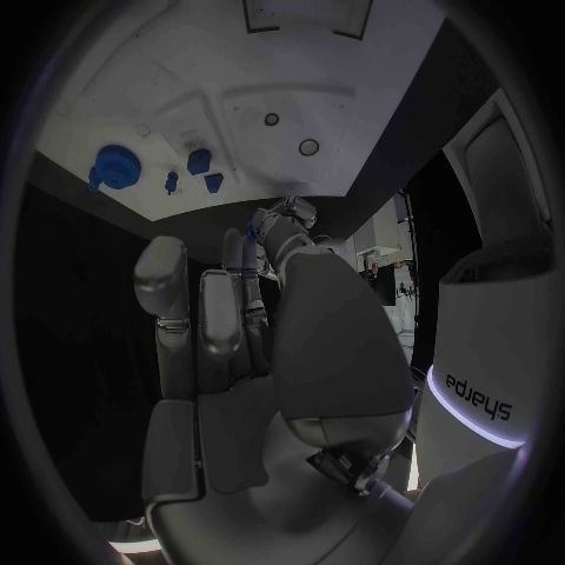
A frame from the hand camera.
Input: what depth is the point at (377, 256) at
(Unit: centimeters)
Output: 148.4 centimeters.
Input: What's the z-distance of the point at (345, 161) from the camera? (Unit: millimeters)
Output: 172 millimeters.
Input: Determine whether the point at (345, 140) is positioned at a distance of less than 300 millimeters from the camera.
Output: Yes.
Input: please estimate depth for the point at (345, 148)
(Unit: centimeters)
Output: 15.2 centimeters.
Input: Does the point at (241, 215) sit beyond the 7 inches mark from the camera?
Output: Yes.
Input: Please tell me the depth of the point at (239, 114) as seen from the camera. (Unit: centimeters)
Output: 10.7 centimeters.
